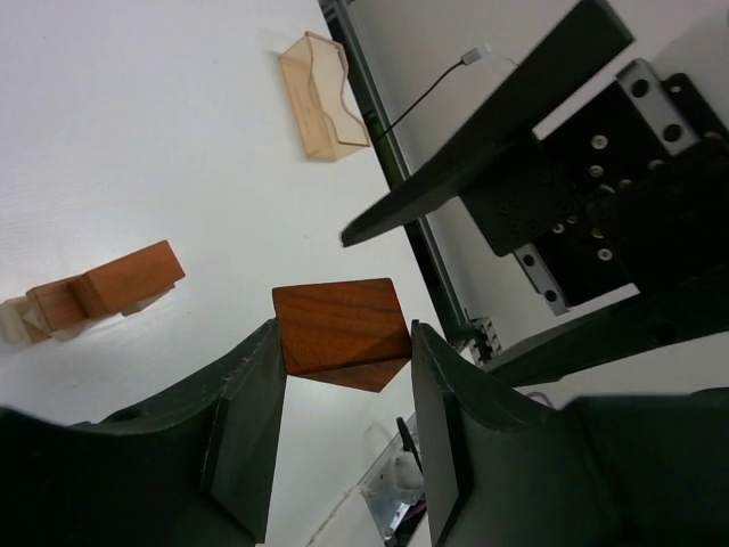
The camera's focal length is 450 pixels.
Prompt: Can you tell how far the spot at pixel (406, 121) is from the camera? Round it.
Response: 98 cm.

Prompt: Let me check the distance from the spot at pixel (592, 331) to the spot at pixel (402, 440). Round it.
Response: 52 cm.

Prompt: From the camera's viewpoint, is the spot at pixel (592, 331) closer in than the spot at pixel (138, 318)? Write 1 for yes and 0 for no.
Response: 1

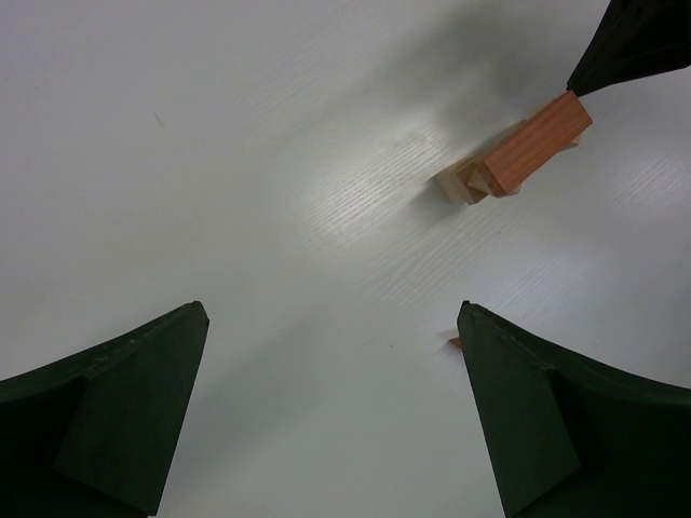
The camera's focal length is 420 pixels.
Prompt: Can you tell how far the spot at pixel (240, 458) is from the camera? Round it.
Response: 35 cm.

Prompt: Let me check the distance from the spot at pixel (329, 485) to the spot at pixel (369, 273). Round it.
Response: 19 cm.

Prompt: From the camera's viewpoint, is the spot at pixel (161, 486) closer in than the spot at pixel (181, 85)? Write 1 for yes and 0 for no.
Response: 1

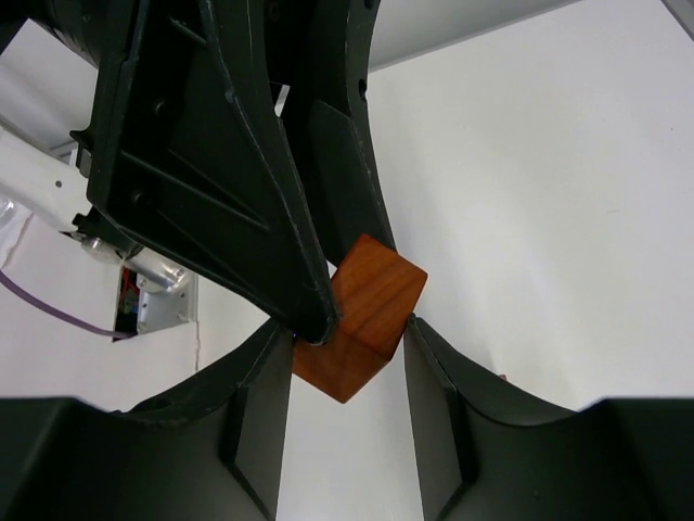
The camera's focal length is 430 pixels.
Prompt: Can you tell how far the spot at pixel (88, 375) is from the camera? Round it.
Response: 56 cm.

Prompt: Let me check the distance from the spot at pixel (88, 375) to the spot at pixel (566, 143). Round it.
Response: 68 cm.

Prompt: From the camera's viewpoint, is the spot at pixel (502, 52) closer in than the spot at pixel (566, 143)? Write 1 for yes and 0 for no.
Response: 0

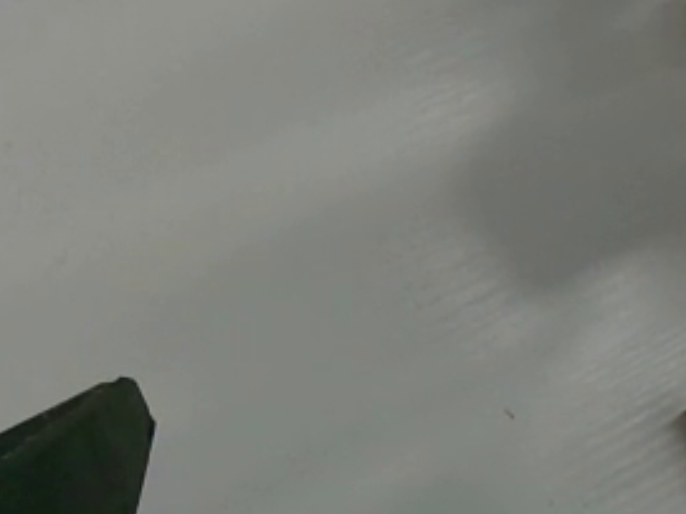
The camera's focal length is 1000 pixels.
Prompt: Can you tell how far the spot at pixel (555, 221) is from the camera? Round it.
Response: 31 cm.

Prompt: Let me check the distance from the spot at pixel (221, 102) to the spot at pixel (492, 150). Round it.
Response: 9 cm.

